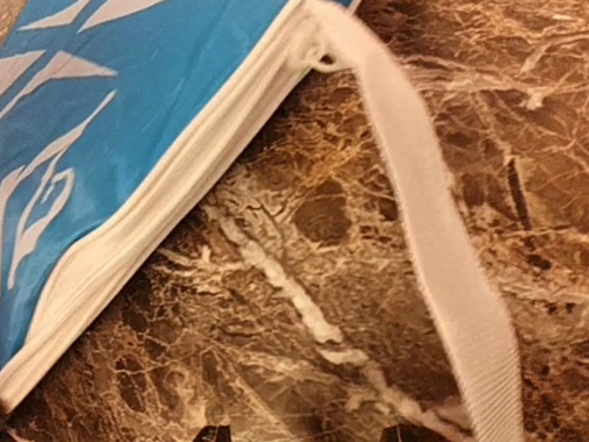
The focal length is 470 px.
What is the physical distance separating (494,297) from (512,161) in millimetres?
31

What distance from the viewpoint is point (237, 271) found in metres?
0.130

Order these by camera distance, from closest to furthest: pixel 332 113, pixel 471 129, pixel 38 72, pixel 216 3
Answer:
pixel 471 129, pixel 332 113, pixel 216 3, pixel 38 72

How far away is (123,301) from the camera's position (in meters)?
0.150

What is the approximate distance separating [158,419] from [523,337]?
0.107m

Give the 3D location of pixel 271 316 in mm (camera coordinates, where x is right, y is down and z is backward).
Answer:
(-6, 25, -121)

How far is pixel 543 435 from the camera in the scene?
3.23 inches

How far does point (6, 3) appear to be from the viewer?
1.020 ft

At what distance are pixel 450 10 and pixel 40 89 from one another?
18.3cm

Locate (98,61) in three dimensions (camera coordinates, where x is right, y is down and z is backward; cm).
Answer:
(-8.3, -6.6, -17.7)

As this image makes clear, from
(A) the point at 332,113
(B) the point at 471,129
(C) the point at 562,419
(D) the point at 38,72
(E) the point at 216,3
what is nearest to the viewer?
(C) the point at 562,419

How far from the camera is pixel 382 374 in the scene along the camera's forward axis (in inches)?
4.05

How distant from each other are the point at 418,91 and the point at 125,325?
0.116 metres

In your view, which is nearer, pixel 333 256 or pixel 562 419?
pixel 562 419

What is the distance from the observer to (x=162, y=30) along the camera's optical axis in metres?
0.160

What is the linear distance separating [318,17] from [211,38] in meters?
0.051

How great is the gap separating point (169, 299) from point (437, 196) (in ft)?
0.280

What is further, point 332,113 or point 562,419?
point 332,113

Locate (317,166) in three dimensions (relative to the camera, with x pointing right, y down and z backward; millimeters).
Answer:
(6, -15, -124)

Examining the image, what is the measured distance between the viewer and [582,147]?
0.298 feet

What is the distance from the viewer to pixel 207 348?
0.423ft

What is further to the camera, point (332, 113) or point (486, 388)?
point (332, 113)

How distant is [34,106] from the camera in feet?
0.632
